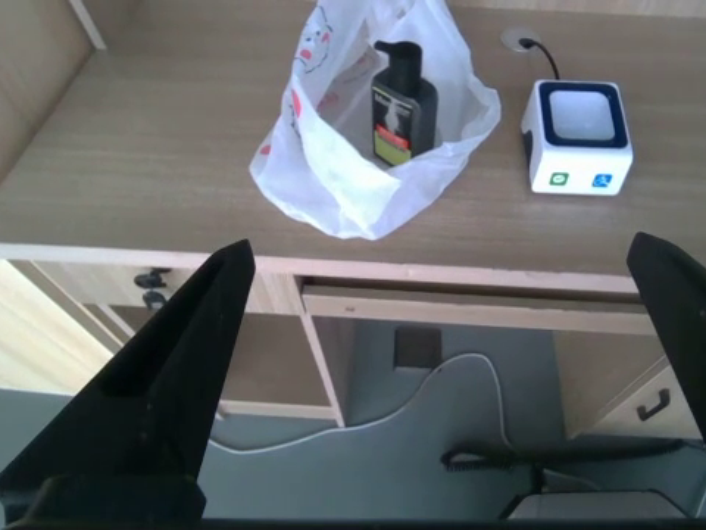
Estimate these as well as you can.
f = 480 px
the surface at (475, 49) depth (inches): 25.8
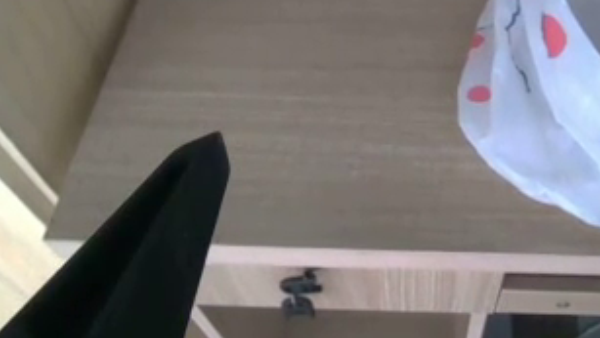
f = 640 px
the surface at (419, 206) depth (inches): 17.0
